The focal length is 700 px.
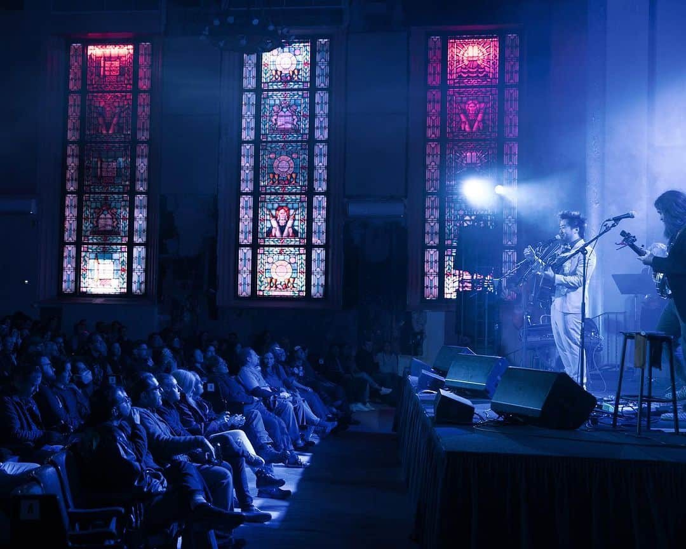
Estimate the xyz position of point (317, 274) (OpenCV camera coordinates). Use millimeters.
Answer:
(-380, 5, 10594)

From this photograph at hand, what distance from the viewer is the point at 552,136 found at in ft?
32.6

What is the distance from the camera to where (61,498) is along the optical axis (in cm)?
295

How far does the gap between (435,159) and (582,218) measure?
4087mm

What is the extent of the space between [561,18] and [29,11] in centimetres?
794

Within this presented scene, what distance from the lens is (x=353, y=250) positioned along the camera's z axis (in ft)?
34.0

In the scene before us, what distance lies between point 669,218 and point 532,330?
377 centimetres

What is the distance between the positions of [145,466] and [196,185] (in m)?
7.24

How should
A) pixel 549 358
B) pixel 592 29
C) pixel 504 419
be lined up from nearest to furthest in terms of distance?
1. pixel 504 419
2. pixel 549 358
3. pixel 592 29

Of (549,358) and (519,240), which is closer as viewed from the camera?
(549,358)

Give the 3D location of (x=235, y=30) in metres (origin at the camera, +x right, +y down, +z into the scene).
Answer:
(-1.31, -2.98, 8.53)

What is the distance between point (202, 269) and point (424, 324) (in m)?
3.42

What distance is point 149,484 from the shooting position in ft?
12.1

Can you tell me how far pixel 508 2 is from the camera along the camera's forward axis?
405 inches

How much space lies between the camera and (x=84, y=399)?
5555 millimetres

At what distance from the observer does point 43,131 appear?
10750mm

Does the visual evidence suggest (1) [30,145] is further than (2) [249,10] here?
Yes

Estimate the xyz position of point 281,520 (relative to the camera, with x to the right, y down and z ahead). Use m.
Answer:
(-0.41, 1.63, 4.63)

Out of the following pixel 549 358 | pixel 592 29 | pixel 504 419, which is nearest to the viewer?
pixel 504 419

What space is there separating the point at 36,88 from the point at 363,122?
504 centimetres

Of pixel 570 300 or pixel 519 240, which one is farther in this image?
pixel 519 240

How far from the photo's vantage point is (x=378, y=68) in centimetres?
1039

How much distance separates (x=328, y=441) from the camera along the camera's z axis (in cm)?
730
